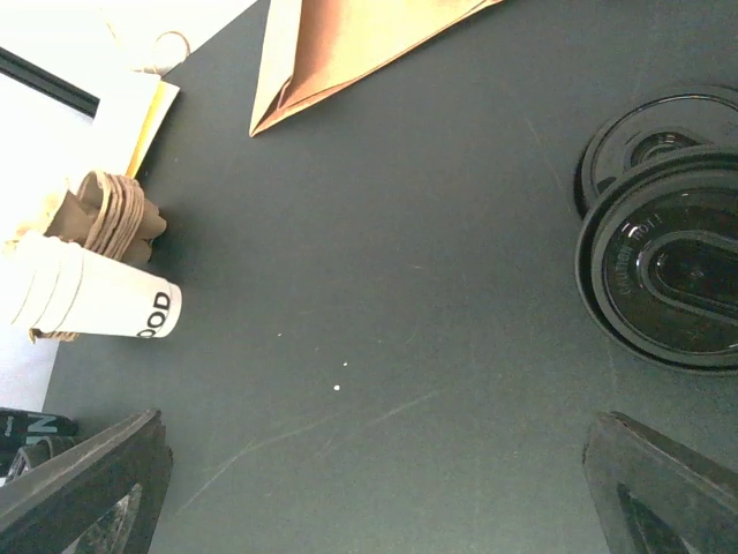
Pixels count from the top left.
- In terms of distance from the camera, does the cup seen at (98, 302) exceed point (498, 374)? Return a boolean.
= true
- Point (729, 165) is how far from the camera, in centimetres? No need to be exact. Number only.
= 16
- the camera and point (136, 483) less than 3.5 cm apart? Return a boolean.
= false
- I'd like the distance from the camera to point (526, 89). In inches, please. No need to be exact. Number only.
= 11
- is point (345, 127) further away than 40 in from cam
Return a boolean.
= false
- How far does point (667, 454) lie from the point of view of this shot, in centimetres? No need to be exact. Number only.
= 7
